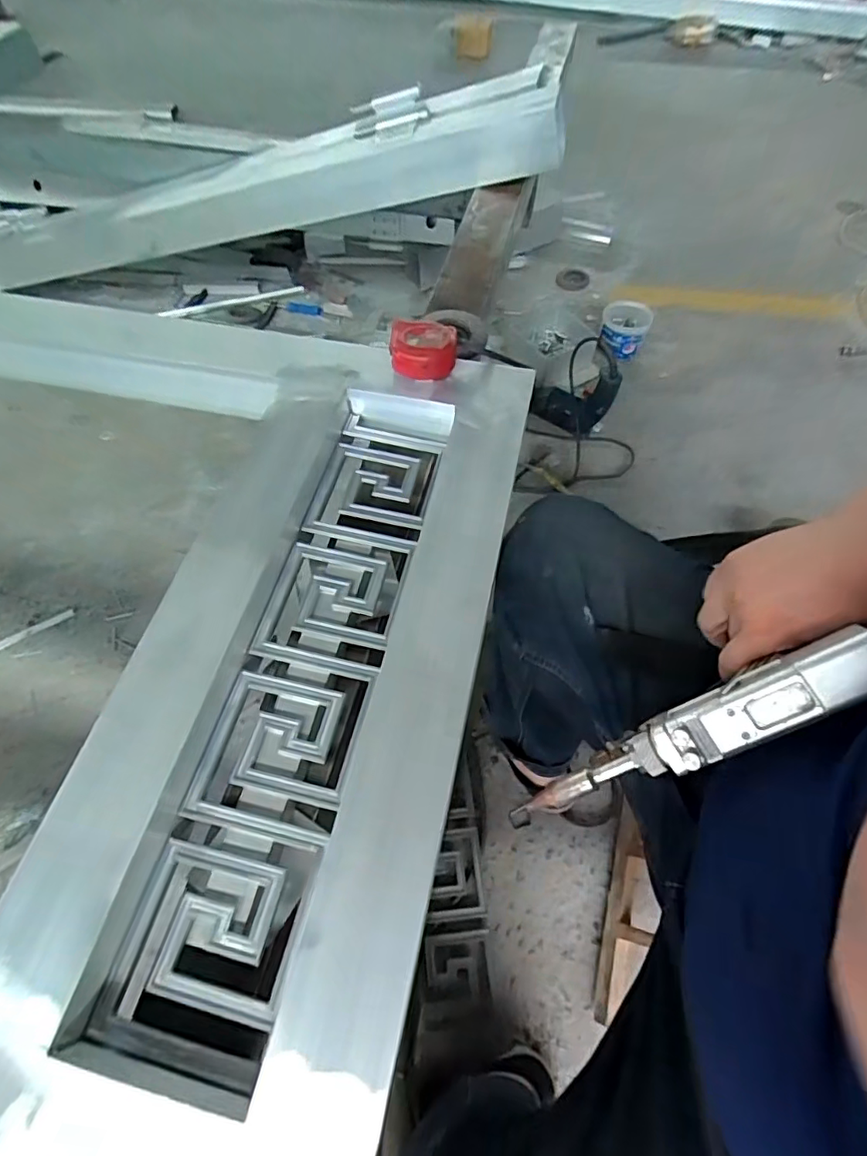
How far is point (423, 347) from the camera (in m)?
0.532
